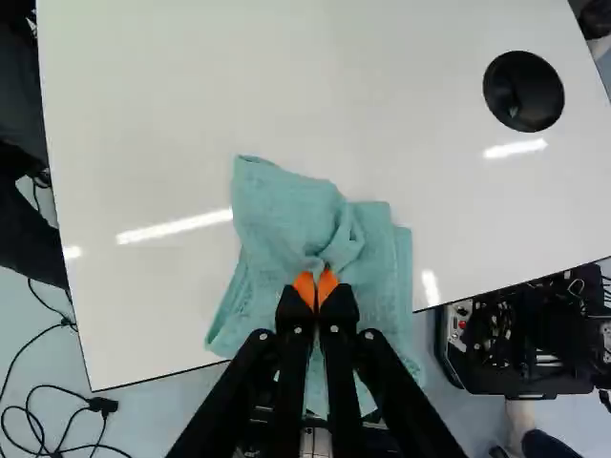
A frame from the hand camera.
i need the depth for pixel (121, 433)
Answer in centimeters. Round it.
98 centimeters
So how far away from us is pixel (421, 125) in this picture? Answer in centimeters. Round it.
23 centimeters
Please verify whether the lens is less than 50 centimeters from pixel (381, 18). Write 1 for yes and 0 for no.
1
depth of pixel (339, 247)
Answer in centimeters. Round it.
20 centimeters
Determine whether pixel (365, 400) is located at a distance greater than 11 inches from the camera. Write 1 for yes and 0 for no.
0
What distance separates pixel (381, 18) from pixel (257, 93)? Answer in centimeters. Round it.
15 centimeters
